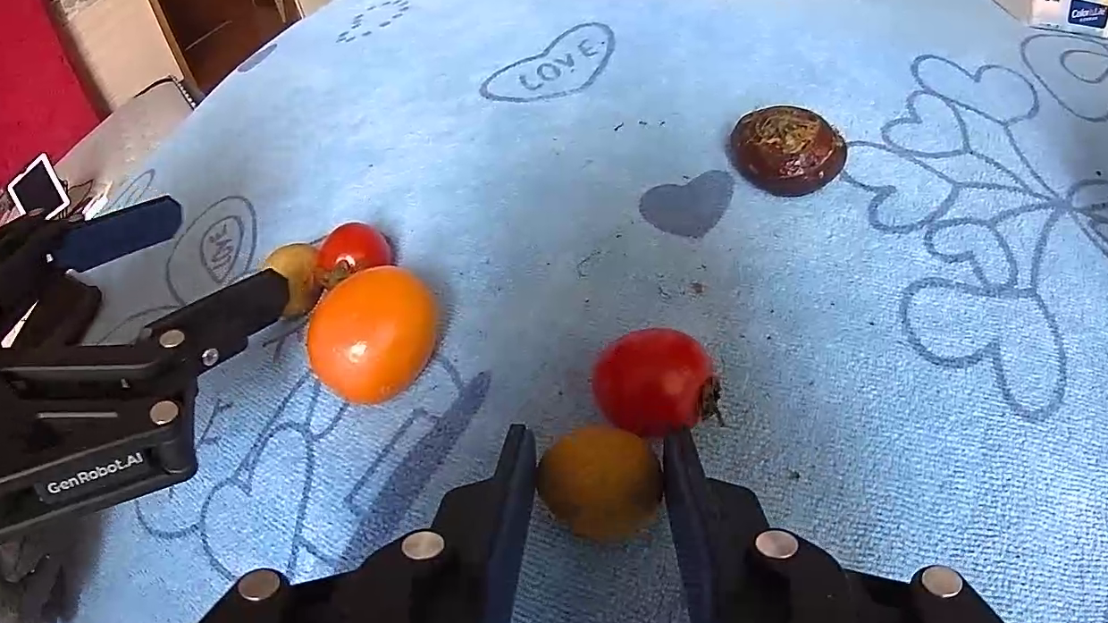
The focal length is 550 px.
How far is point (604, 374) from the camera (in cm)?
13.1
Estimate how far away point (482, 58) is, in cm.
27.9
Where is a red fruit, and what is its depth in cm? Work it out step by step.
Location: (652, 383)
Endpoints: (595, 399), (712, 364)
Apparent size = sqrt((712 - 595)**2 + (399 - 364)**2) = 122 px
Actual size ~ 2.9 cm
Depth = focal length * actual size / apparent size = 550 * 2.9 / 122 = 13.1 cm
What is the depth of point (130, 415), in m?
0.090
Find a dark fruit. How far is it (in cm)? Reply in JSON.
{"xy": [781, 148], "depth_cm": 17.4}
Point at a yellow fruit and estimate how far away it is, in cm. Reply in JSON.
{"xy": [598, 479], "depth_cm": 10.7}
